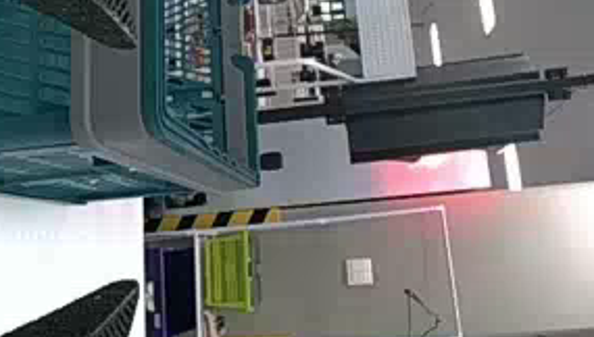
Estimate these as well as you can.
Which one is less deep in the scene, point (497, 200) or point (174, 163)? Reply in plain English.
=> I'd say point (174, 163).
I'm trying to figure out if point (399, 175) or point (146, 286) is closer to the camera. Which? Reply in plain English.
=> It looks like point (146, 286) is nearer.
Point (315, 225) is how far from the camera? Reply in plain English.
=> I'd say 2.30 metres.
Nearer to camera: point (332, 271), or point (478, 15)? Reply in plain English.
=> Point (332, 271).
